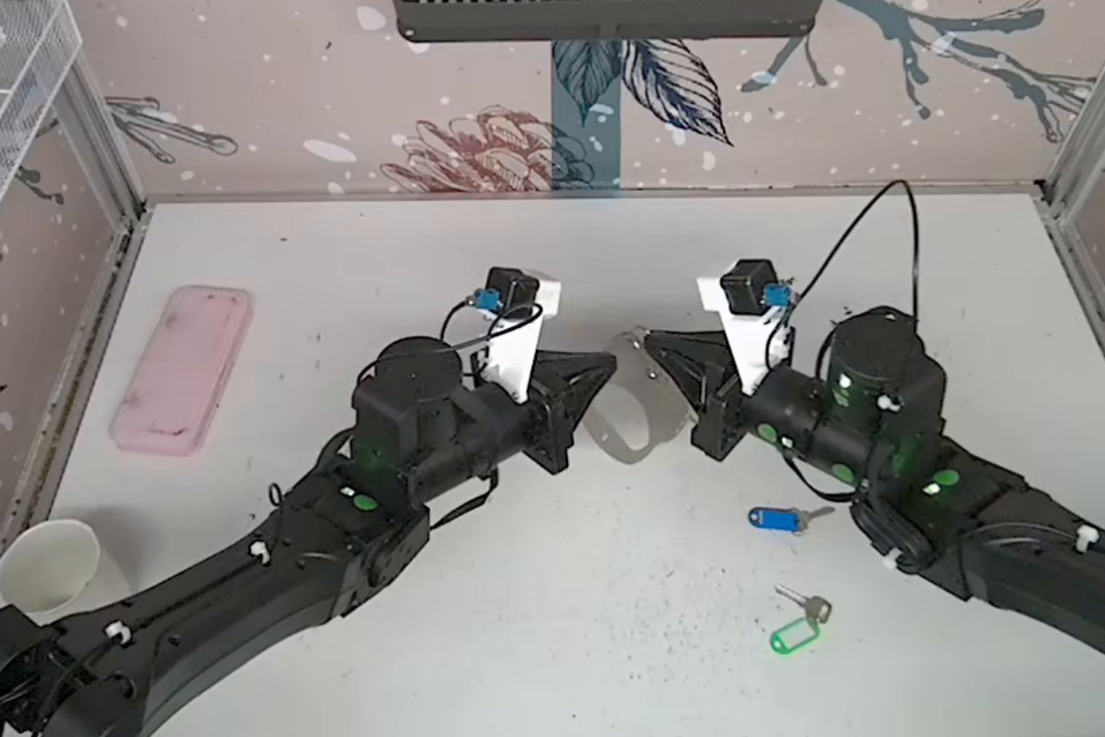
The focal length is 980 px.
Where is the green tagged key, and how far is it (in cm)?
(795, 635), 88.3 cm
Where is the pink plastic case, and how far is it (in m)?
(170, 404), 1.030 m
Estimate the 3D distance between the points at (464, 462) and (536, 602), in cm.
27.7
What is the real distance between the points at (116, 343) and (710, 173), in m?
0.750
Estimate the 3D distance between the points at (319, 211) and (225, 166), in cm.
13.5
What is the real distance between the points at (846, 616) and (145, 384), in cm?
75.1
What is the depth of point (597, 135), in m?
1.240
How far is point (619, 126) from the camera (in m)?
1.236
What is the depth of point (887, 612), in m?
0.893
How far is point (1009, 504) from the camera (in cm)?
59.4
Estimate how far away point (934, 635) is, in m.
0.882
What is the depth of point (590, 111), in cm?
121.6
